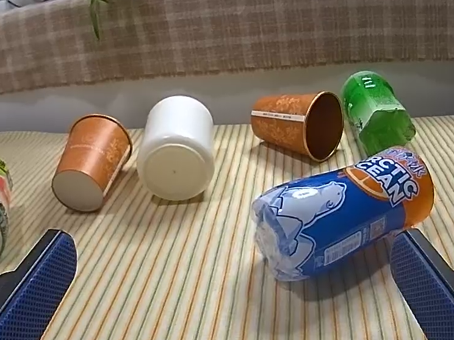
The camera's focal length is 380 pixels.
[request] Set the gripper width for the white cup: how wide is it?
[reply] 65 mm.
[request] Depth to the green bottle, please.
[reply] 357 mm.
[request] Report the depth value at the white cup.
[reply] 319 mm.
